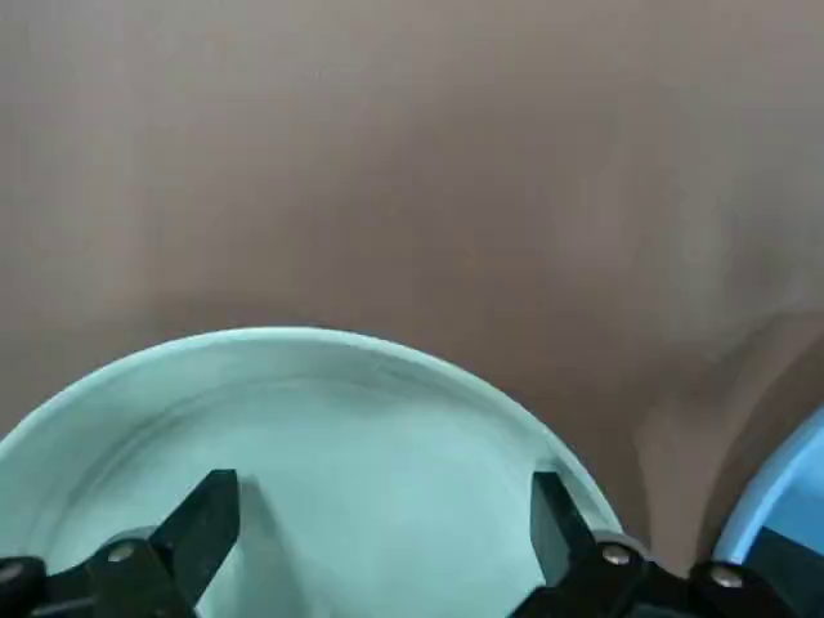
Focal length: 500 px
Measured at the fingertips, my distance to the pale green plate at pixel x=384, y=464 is 0.8 cm.
